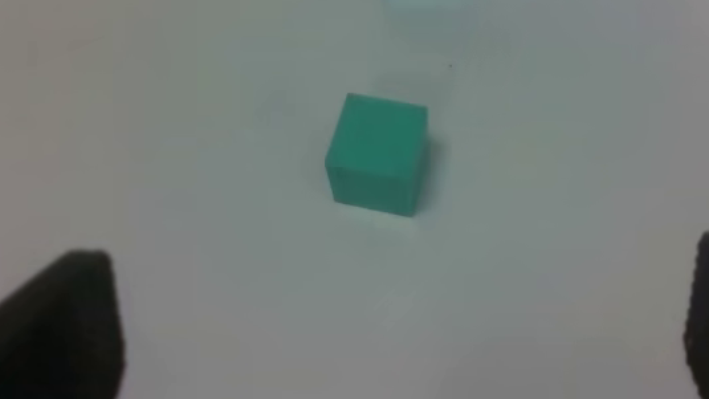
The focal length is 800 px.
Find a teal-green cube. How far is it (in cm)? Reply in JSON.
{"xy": [377, 155], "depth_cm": 36.4}
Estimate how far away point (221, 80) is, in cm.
44.9
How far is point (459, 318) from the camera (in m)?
0.360
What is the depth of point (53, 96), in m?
0.447
